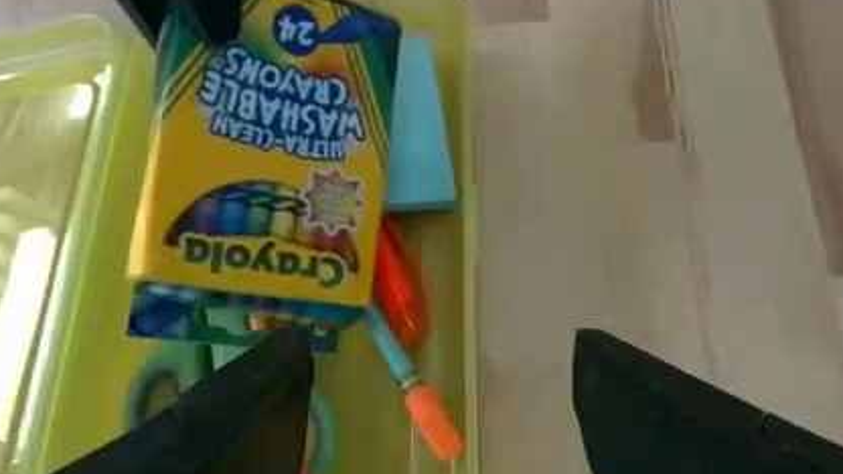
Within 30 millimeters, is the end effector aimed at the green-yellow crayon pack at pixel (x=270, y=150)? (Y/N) N.
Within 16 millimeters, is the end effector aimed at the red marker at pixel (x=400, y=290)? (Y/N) N.
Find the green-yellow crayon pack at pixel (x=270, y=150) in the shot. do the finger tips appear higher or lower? Lower.
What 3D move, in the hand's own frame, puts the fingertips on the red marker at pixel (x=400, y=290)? 8 millimeters left, 38 millimeters down and 116 millimeters forward.
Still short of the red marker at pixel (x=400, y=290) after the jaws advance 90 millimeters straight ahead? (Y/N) Y.
